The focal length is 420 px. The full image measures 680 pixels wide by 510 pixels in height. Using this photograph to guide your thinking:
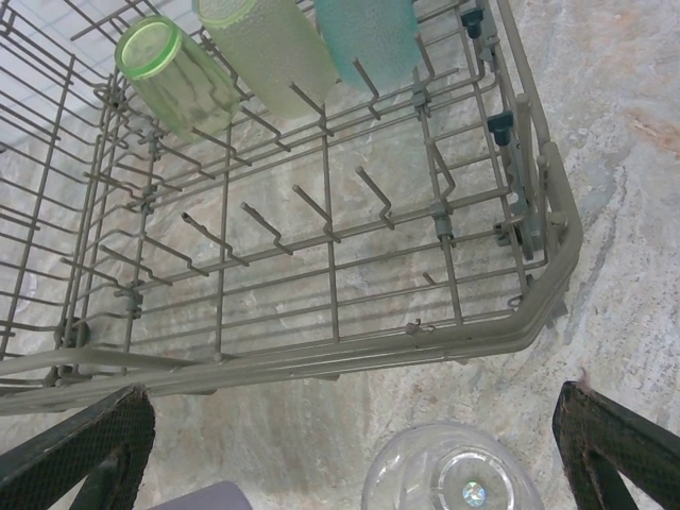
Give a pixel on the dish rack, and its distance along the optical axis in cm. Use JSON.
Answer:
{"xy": [319, 361], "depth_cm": 17.2}

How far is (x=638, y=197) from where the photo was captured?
27.8 centimetres

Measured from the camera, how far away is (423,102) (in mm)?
336

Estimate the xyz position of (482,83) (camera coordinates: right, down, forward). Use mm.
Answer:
(120, -149, 358)

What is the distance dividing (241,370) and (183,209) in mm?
323

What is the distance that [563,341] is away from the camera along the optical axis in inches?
10.54

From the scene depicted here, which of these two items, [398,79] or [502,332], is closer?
[502,332]

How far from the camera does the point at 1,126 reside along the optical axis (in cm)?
72.4

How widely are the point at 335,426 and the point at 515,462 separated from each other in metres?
0.127

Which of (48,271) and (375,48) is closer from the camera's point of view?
(375,48)

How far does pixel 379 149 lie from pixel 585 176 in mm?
170

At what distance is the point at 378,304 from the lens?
331 mm

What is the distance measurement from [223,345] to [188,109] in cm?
22.2

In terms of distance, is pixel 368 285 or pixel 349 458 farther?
pixel 368 285

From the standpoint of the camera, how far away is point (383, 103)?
0.381 meters

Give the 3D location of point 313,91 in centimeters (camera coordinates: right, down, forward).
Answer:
(-2.6, -14.4, 36.5)

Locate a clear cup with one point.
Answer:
[457,473]

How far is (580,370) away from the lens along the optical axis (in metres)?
0.258

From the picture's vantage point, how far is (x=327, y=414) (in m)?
0.318
